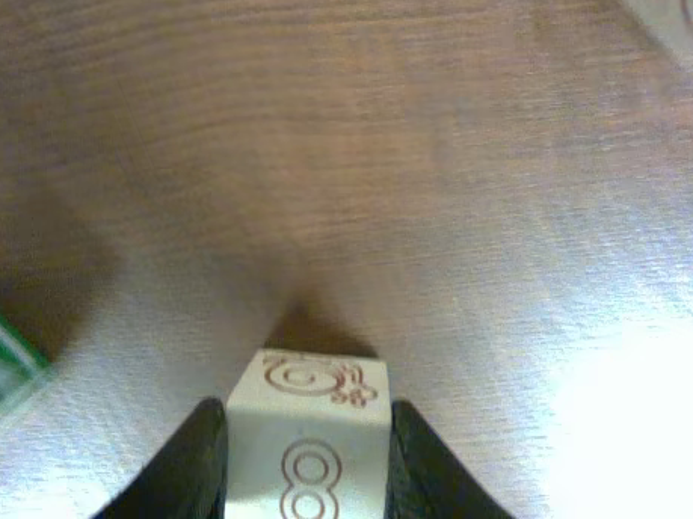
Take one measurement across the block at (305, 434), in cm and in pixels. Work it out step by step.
Real size ≈ 2.7 cm
Edge pixels: (228, 434), (389, 436)
Apparent size = √((389 − 228)² + (436 − 434)²) = 161 px
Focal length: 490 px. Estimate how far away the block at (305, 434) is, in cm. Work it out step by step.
Distance = focal length × real size ÷ apparent size = 490 × 2.7 ÷ 161 = 8.2 cm
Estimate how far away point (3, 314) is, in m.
0.122
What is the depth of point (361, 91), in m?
0.107
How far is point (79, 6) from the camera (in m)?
0.108
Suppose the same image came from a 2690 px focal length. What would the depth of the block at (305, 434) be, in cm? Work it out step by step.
Distance = focal length × real size ÷ apparent size = 2690 × 2.7 ÷ 161 = 45.1 cm
